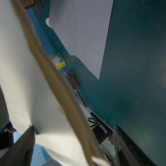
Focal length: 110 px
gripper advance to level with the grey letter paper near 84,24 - 179 mm
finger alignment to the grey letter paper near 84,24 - Right: 24 mm and up: 72 mm
